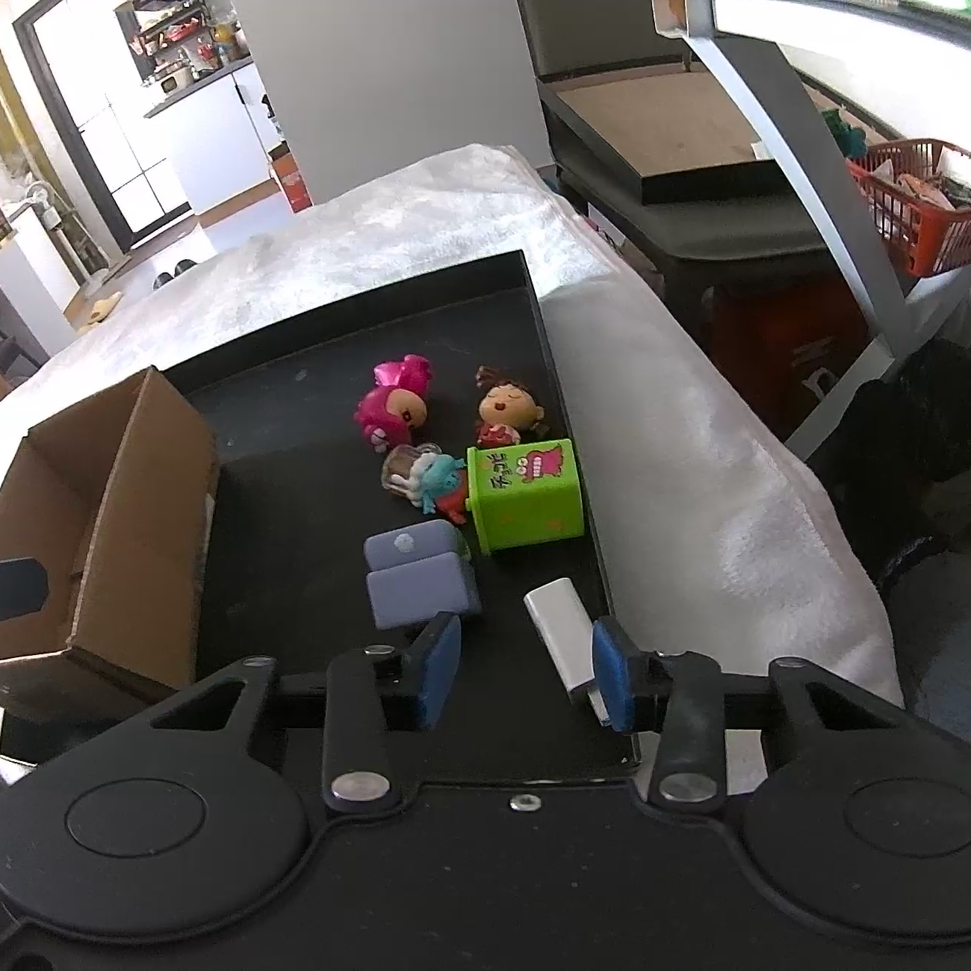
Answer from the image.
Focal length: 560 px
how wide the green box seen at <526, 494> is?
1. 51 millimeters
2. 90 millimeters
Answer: 1
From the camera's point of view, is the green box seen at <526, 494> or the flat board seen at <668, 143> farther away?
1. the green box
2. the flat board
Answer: 2
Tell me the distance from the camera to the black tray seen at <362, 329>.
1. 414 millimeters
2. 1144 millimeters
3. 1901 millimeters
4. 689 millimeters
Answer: 1
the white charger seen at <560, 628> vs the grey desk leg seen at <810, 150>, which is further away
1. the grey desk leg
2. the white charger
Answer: 1
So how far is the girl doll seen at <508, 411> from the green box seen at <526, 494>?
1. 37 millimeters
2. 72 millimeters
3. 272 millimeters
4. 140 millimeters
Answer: 2
